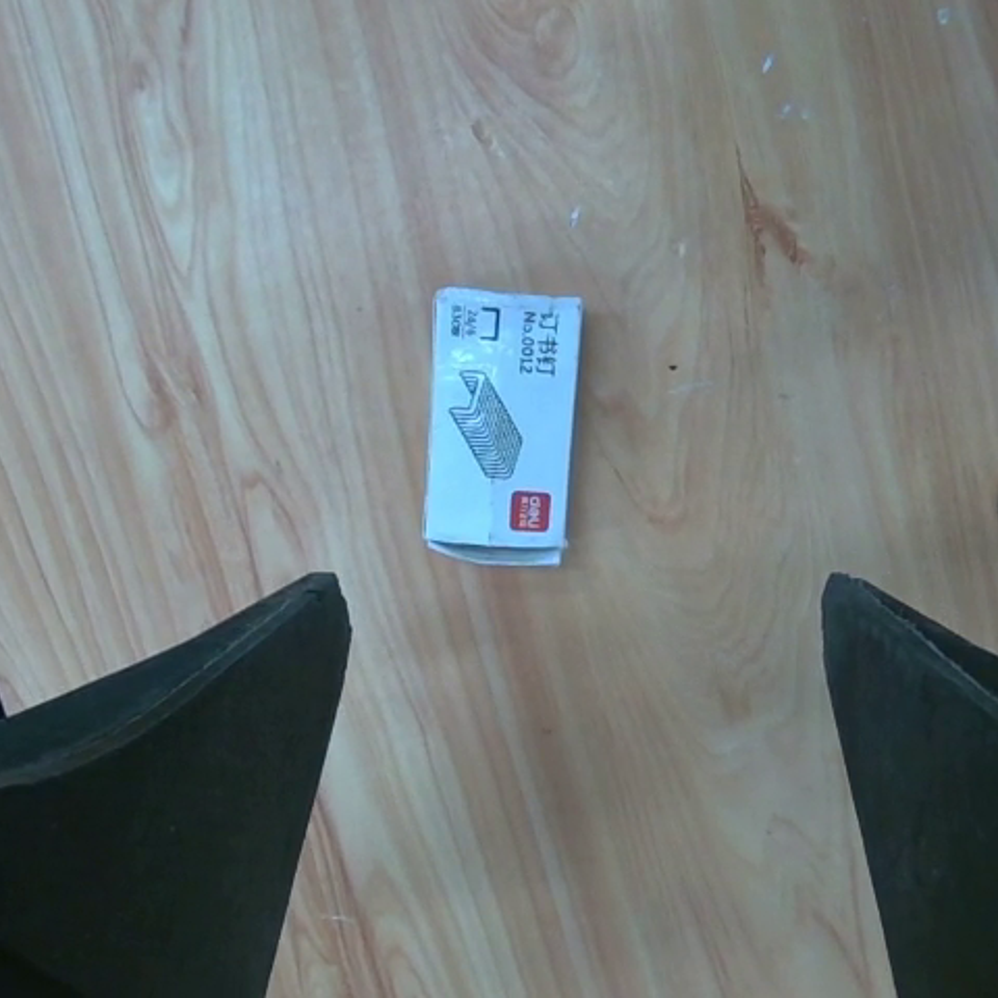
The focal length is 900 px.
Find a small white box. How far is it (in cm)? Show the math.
Position in the image: (506, 333)
Edge pixels: (490, 564), (509, 295)
Size in pixels = √((509 − 490)² + (564 − 295)²) = 270 px
True size ≈ 5.7 cm
Distance = focal length × true size ÷ size in pixels = 900 × 5.7 ÷ 270 = 19.0 cm
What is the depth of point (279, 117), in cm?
19.8
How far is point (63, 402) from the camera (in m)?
0.204
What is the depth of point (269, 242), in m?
0.201
